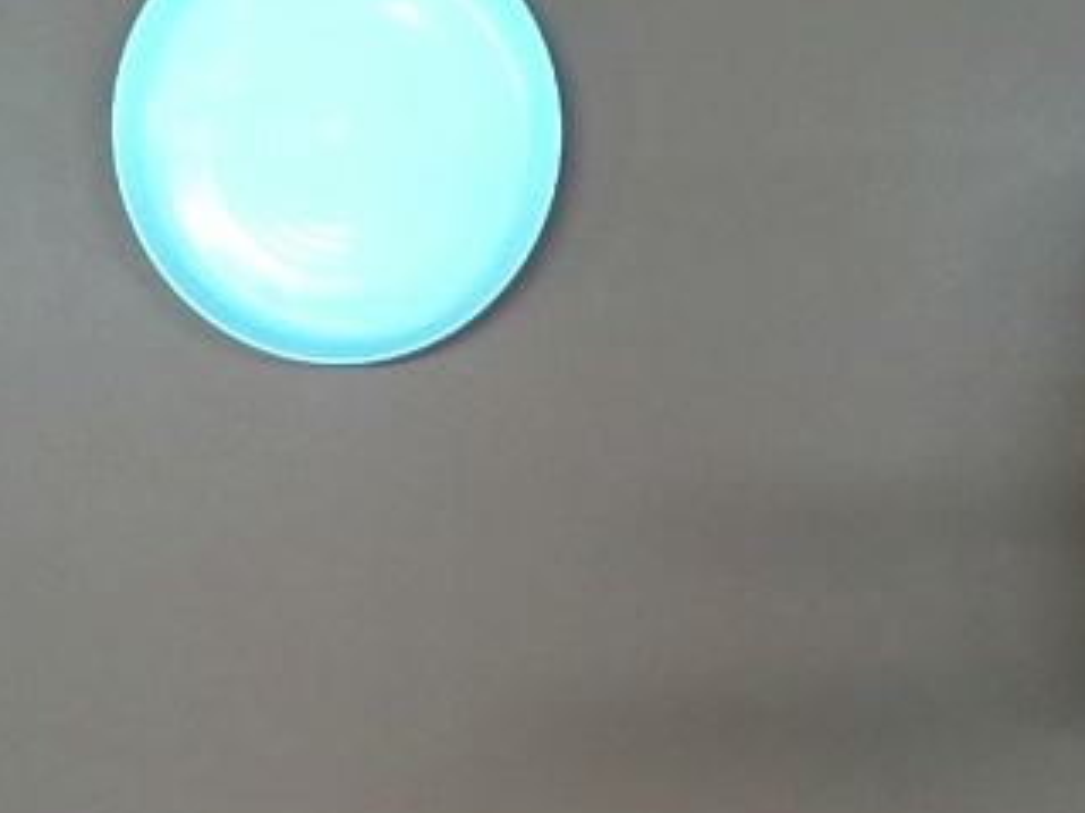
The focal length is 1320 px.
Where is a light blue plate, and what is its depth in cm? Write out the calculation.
Position in the image: (331, 107)
Edge pixels: (113, 129), (559, 129)
Size in the image = 559 - 113 = 446 px
Actual size: about 18.4 cm
Distance from the camera = focal length * actual size / size in the image = 1320 * 18.4 / 446 = 54.5 cm
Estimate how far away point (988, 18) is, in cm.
54.9
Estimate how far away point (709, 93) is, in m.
0.554
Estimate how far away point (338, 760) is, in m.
0.610
